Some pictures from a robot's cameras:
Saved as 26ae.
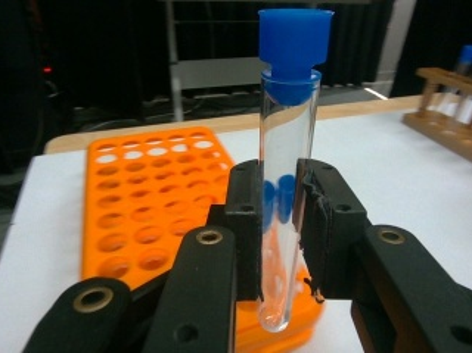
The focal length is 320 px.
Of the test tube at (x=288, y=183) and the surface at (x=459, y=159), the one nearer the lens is the test tube at (x=288, y=183).
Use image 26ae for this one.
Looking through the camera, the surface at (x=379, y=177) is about 365mm away.
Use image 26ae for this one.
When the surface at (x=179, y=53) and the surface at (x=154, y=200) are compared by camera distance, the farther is the surface at (x=179, y=53).
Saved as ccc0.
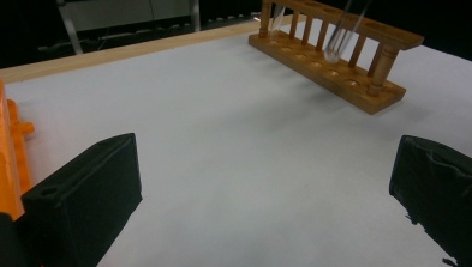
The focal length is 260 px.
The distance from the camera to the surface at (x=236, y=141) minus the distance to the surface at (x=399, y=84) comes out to -103mm.
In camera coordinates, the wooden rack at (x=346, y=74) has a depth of 342mm.
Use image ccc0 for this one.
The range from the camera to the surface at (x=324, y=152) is 246mm.
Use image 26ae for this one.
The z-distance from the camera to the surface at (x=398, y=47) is 2544mm.
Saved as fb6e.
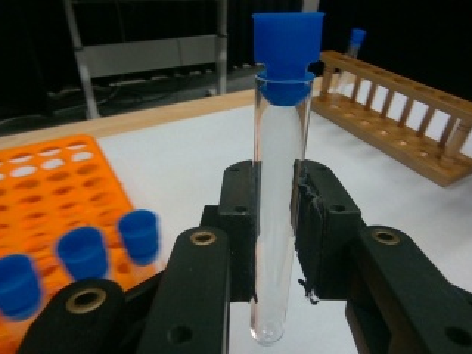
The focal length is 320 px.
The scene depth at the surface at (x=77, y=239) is 115mm.
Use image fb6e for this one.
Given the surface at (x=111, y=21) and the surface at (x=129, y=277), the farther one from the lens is the surface at (x=111, y=21).
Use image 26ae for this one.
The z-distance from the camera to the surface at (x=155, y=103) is 2162mm.
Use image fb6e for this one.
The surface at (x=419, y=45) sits 1097mm from the camera.
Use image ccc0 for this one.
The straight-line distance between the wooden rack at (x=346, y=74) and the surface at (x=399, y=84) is 82mm.
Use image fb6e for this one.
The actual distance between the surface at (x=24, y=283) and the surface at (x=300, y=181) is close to 94mm.
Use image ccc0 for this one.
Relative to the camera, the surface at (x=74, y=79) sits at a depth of 330mm.
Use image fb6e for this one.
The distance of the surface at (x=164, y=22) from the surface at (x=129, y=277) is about 1972mm.
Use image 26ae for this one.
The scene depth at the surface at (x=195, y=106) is 2110mm.
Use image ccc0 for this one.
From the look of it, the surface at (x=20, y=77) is 364mm from the camera.
